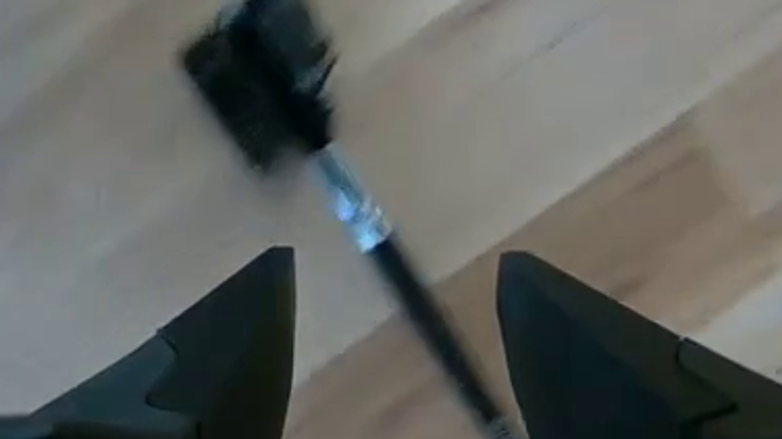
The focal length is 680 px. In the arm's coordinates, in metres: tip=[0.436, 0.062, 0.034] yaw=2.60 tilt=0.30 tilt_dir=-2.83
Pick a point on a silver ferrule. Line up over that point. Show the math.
Silver ferrule: pixel (358, 213)
Going straight down, the gripper lands at: (378, 254)
Gap right in the image ≈ -0.004 m
Gap up in the image ≈ 0.009 m
Image right, in the arm's axes = (cos(yaw), sin(yaw)) = (cos(2.60), sin(2.60)) = (-0.857, 0.516)
Image up, in the arm's axes = (-sin(yaw), cos(yaw)) = (-0.516, -0.857)
Move = gap right × image right + gap up × image up = -0.004 × (-0.857, 0.516) + 0.009 × (-0.516, -0.857) = (-0.001, -0.010) m
Goal = tip + move = (0.436, 0.062) + (-0.001, -0.010) = (0.435, 0.052) m
Distance to move = √((-0.001)² + (-0.010)²) = 0.010 m
Lined up before moving (within 0.02 m)? 0.010 < 0.02, so yes
